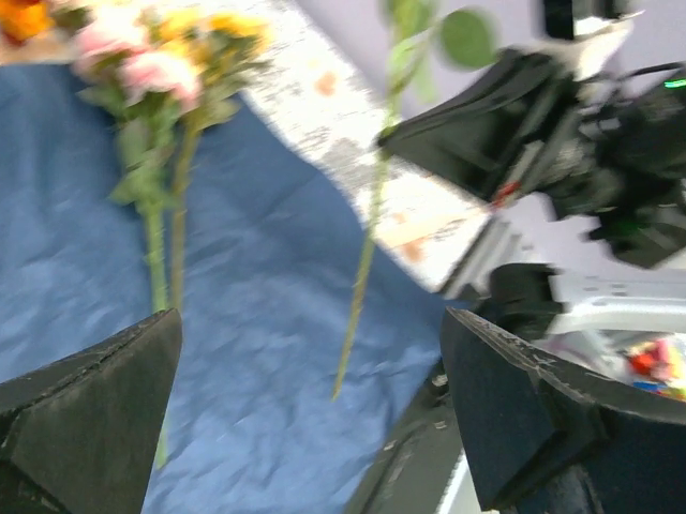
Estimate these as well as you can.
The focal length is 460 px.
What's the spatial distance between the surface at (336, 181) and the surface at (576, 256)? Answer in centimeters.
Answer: 46.3
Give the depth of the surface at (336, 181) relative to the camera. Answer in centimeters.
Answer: 64.0
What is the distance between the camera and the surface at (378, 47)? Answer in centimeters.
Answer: 79.9
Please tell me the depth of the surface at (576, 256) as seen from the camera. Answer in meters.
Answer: 0.819
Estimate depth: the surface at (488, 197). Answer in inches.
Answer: 12.3
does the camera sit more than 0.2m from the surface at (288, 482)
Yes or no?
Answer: Yes.
